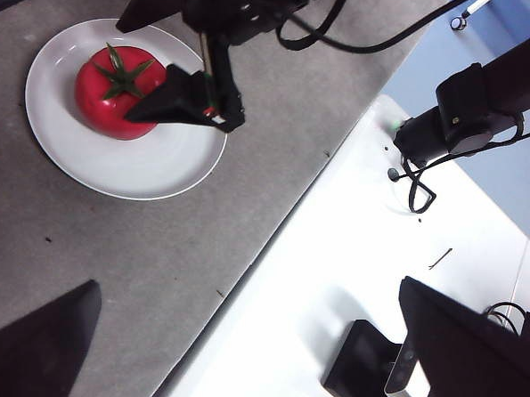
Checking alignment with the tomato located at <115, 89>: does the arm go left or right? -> Left.
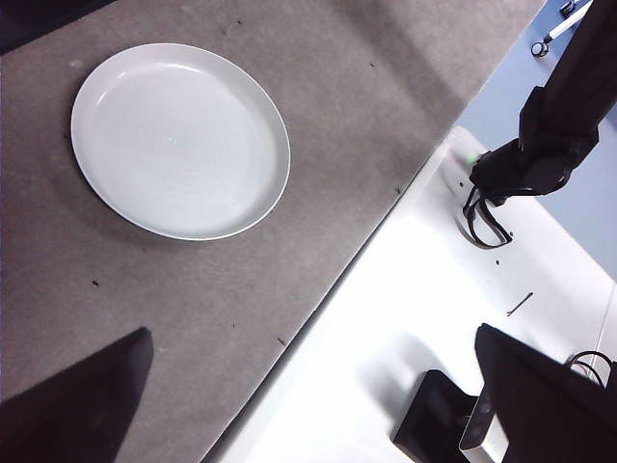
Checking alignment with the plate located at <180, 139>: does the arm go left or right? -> Left.
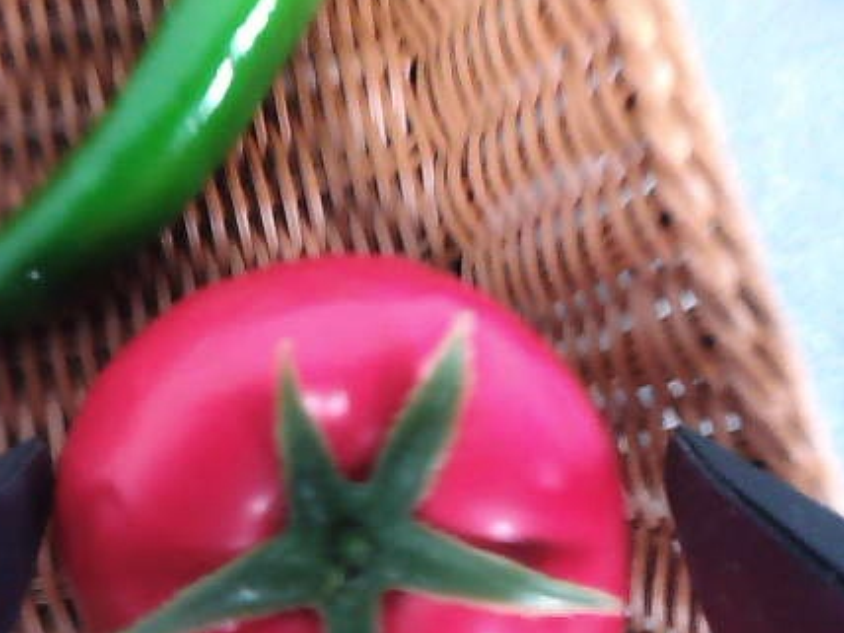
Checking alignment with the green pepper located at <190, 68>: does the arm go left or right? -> Left.
